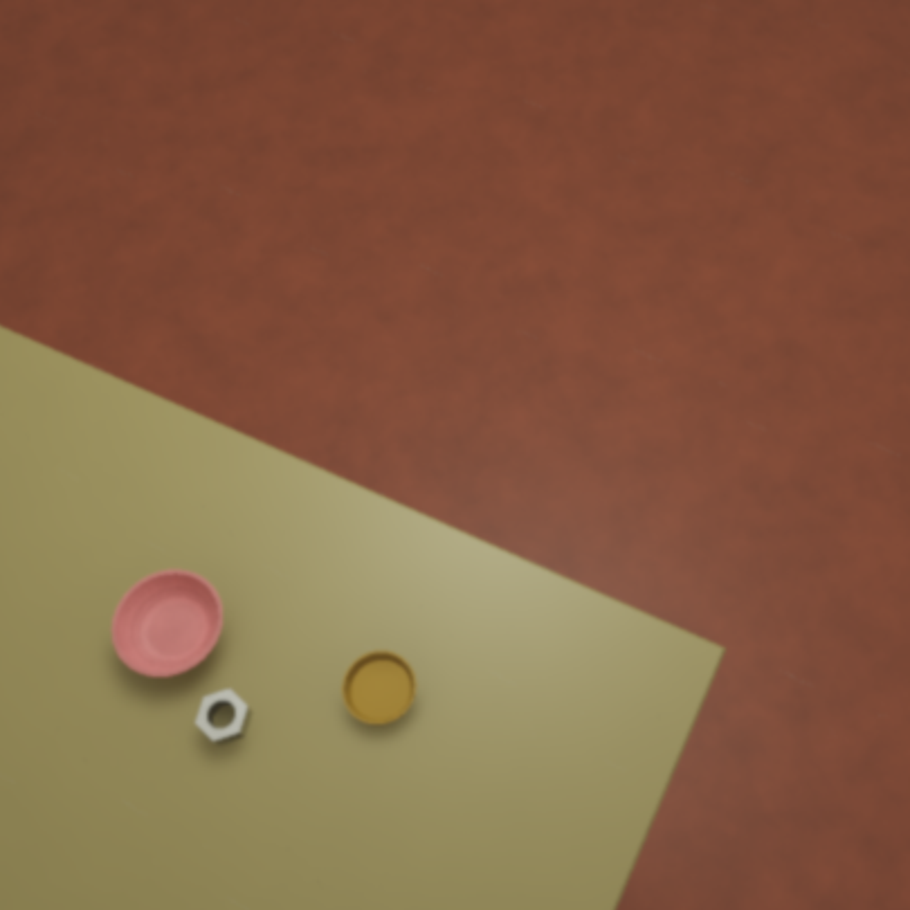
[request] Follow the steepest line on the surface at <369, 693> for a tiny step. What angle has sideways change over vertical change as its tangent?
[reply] 90°
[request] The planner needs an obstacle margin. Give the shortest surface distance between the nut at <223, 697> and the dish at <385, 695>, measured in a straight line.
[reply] 6.6 cm
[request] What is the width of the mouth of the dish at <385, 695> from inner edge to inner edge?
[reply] 5.0 cm
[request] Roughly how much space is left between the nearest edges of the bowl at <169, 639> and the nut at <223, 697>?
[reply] 2.3 cm
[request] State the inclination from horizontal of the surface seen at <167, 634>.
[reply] 0°
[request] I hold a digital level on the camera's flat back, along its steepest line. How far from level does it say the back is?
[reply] 26°
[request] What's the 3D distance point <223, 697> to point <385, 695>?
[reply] 11.3 cm
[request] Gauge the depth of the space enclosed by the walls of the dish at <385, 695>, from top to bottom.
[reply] 0.8 cm
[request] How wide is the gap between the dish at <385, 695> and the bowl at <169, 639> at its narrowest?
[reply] 9.5 cm
